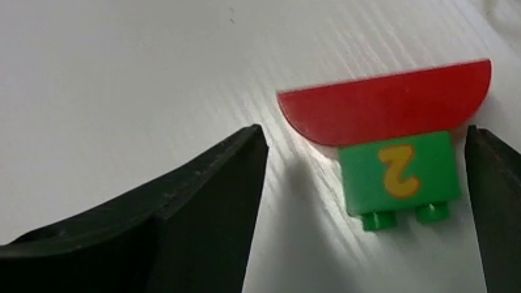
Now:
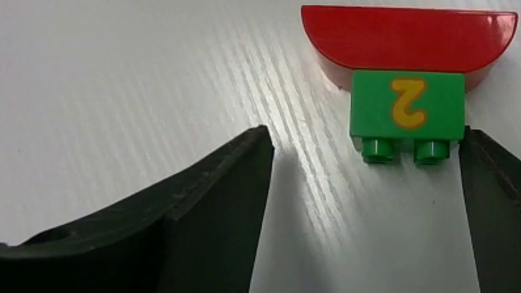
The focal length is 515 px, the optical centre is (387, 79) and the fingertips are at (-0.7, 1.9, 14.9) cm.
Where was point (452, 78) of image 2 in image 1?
[437, 138]
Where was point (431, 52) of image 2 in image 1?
[410, 113]
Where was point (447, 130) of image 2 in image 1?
[442, 192]
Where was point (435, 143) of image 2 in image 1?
[433, 205]
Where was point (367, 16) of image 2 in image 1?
[343, 91]
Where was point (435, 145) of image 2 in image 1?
[434, 207]
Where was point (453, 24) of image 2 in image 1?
[429, 82]
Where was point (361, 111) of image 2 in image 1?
[354, 189]
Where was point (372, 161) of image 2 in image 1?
[374, 231]
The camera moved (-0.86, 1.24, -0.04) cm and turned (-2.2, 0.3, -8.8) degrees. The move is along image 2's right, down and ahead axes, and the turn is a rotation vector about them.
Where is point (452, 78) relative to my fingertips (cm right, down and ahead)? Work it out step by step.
Same point in image 1: (437, 138)
Lens distortion: small
With the camera's turn undone = (437, 138) rotated by (2.2, -0.3, 8.8) degrees = (426, 125)
Parallax in y = 125 − 78 = 47 px
Pixels from centre = 125 − 79 = 46 px
Depth = (focal length × move down − pixels from centre × move ahead) / parallax = (515 × 1.24 − 46 × (-0.04)) / 47 = (638.6 − (-1.84)) / 47 = 640.44 / 47 = 13.6 cm
Right of the camera = (x − centre x) × depth / focal length = (452 − 387) × 13.6 / 515 = 1.7 cm
Down from the camera = (y − centre y) × depth / focal length = (78 − 79) × 13.6 / 515 = 0.0 cm
Offset = (right, down, depth) − fingertips = (1.7, 0.0, 13.6) − (-0.7, 1.9, 14.9) = (2.4, -1.9, -1.3) cm
Between the fingers? no
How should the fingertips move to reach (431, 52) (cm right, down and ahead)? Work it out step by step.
Same point in image 1: (410, 113)
Lens distortion: small
With the camera's turn undone = (410, 113) rotated by (2.2, -0.3, 8.8) degrees = (403, 96)
Parallax in y = 96 − 52 = 44 px
Pixels from centre = 96 − 79 = 17 px
Depth = (focal length × move down − pixels from centre × move ahead) / parallax = (515 × 1.24 − 17 × (-0.04)) / 44 = (638.6 − (-0.68)) / 44 = 639.28 / 44 = 14.5 cm
Right of the camera = (x − centre x) × depth / focal length = (431 − 387) × 14.5 / 515 = 1.2 cm
Down from the camera = (y − centre y) × depth / focal length = (52 − 79) × 14.5 / 515 = -0.8 cm
Offset = (right, down, depth) − fingertips = (1.2, -0.8, 14.5) − (-0.7, 1.9, 14.9) = (1.9, -2.7, -0.4) cm
Between the fingers? no
